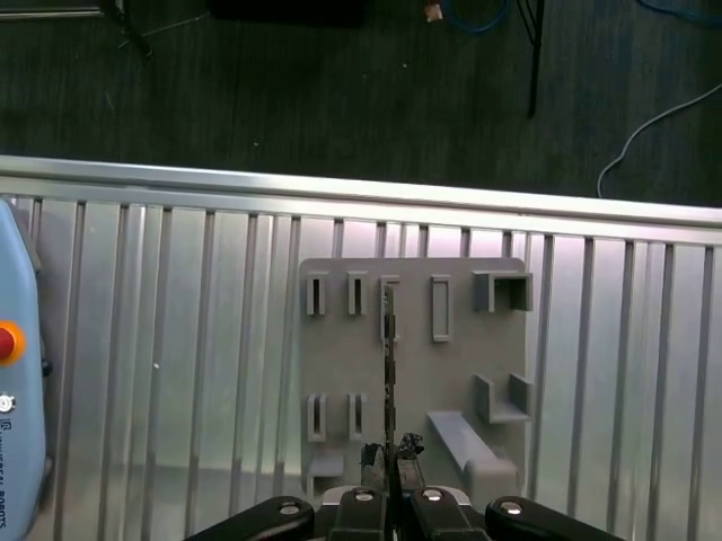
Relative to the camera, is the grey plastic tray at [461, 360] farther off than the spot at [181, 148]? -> nope
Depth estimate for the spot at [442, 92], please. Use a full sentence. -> The spot at [442, 92] lies at roughly 124.8 cm from the camera.
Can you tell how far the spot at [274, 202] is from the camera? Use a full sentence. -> From the lens, the spot at [274, 202] is about 41.3 cm away.
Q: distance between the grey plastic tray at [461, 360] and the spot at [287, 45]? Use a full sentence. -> The direct distance between the grey plastic tray at [461, 360] and the spot at [287, 45] works out to 113.5 cm.
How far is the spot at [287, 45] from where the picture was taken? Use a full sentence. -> Relative to the camera, the spot at [287, 45] sits at a depth of 123.6 cm.
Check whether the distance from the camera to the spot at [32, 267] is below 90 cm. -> yep
